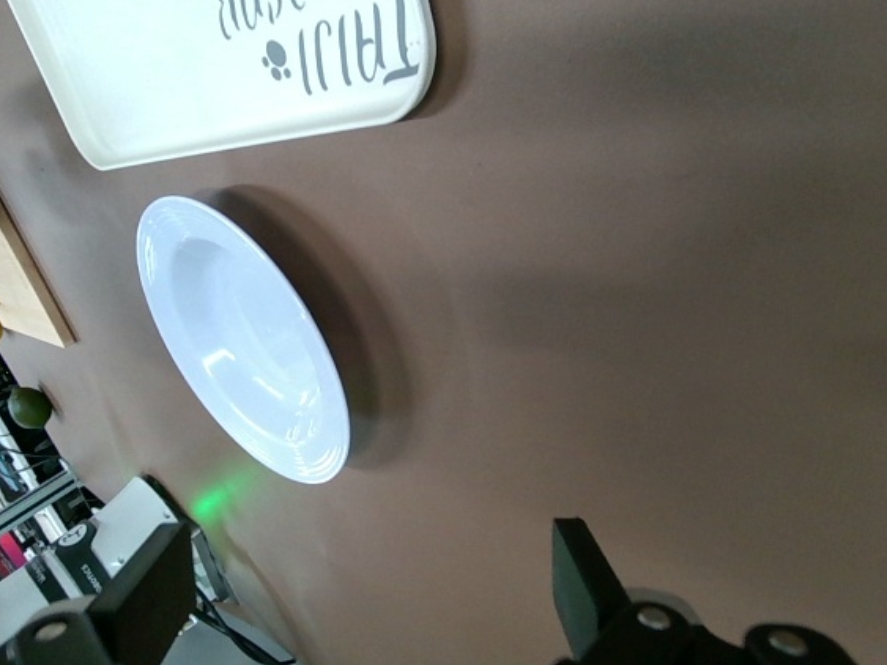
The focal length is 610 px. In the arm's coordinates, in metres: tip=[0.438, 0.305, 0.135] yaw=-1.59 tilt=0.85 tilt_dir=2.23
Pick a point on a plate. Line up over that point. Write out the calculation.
Plate: pixel (244, 342)
Where the gripper would land: (603, 309)
Gap right in the picture ≈ -0.256 m
Gap up in the picture ≈ -0.137 m
Picture right, in the arm's axes = (cos(yaw), sin(yaw)) = (cos(-1.59), sin(-1.59)) = (-0.019, -1.000)
Picture up, in the arm's axes = (-sin(yaw), cos(yaw)) = (1.000, -0.019)
Move = gap right * picture right + gap up * picture up = -0.256 * (-0.019, -1.000) + (-0.137) * (1.000, -0.019) = (-0.132, 0.259) m
Goal = tip + move = (0.438, 0.305) + (-0.132, 0.259) = (0.306, 0.564) m
Length of the move = sqrt((-0.132)^2 + 0.259^2) = 0.291 m
Lined up before the move (within 0.02 m)? 0.291 >= 0.02, so no
